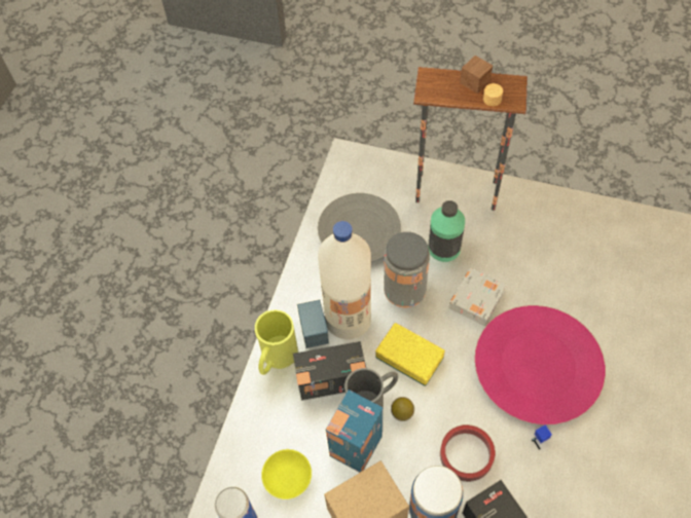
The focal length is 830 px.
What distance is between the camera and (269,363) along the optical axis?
149.7cm

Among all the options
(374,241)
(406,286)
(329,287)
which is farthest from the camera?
(374,241)

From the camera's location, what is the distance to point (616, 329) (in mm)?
1542

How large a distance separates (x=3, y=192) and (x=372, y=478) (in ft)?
6.346

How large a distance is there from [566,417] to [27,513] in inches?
58.91

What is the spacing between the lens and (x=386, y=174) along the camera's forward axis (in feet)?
5.717

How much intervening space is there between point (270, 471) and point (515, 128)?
176.4 centimetres

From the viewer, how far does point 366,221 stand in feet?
5.506

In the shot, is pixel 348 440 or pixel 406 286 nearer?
pixel 348 440

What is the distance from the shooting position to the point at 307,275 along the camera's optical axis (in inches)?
63.85

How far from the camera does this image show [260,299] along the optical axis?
8.236 ft

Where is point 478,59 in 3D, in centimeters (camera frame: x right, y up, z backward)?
(23.0, 34.6, -143.2)

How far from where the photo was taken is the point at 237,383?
2.372 metres

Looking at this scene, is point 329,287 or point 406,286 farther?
point 406,286

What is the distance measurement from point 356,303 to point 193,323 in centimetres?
115.0

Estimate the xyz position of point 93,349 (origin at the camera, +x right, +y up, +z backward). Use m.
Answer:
(-0.742, -0.267, -2.441)

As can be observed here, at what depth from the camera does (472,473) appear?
54.64 inches
